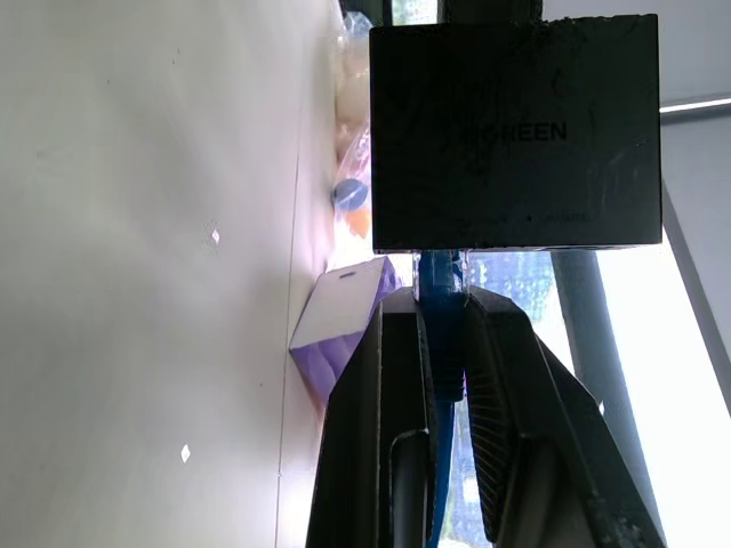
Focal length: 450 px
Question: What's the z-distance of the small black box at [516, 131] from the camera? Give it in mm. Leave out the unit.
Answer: 78

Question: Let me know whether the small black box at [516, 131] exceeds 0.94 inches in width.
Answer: Yep

